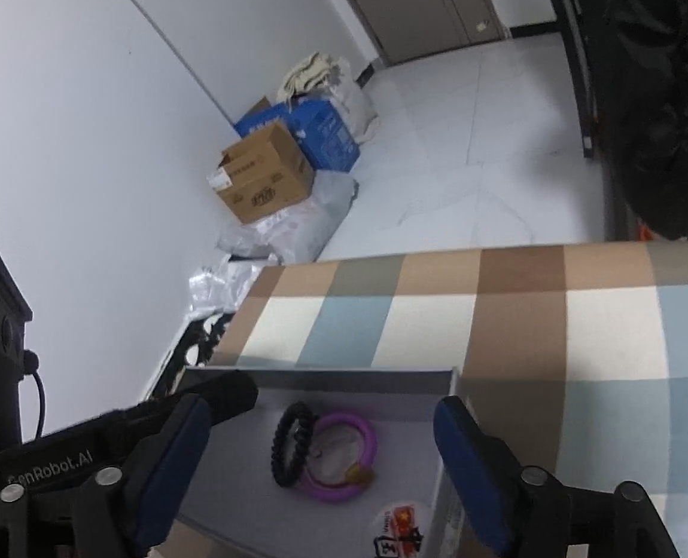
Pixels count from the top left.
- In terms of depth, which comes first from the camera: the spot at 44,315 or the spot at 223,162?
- The spot at 44,315
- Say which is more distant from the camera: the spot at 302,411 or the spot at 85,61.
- The spot at 85,61
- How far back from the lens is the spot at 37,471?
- 2.7in
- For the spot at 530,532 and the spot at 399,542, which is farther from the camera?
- The spot at 399,542
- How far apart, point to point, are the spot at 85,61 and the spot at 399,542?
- 49.7in
